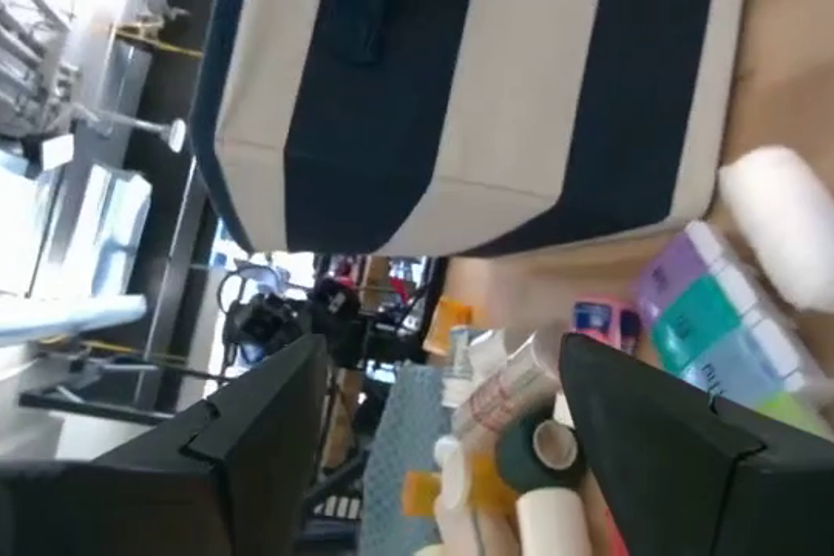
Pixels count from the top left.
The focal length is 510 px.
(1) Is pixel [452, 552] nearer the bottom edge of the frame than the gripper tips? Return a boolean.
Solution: True
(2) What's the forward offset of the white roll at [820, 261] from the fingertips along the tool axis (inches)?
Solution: About 3 inches
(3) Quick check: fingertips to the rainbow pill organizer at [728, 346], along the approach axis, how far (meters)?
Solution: About 0.10 meters
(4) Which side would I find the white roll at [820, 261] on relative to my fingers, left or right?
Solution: Right
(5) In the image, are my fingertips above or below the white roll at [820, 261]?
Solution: Below
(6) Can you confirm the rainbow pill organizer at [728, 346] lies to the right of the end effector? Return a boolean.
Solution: True
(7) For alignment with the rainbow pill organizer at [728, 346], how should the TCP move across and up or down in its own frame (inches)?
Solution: 5 inches right; 2 inches down
